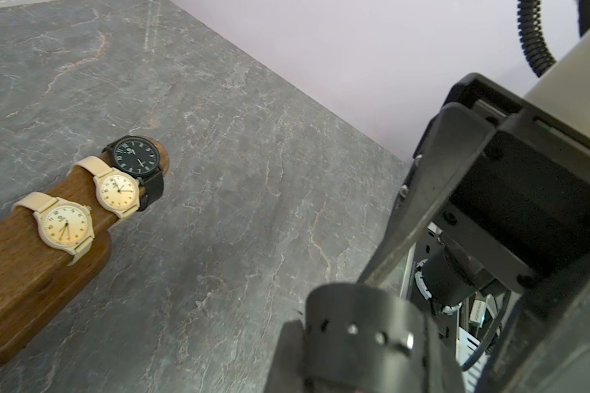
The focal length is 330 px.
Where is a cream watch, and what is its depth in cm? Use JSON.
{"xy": [116, 187], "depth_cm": 27.3}
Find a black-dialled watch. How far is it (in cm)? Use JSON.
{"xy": [133, 151], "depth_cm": 30.1}
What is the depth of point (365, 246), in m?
0.462
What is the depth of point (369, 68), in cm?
66.3
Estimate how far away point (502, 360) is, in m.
0.104
